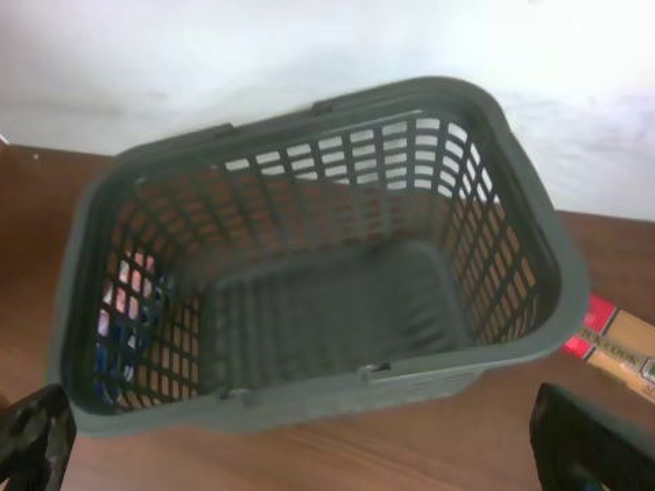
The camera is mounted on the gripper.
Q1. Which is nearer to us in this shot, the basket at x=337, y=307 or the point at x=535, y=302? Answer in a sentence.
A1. Pretty sure it's the point at x=535, y=302.

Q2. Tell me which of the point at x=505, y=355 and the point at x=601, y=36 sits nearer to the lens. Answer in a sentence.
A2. The point at x=505, y=355 is in front.

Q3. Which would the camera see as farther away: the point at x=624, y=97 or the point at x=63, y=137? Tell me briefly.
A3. The point at x=63, y=137, by depth.

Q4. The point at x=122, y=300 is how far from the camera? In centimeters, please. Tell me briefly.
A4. Estimated at 46.5 centimeters.

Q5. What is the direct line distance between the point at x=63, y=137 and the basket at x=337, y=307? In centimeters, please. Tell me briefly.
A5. 71.5 centimeters or so.

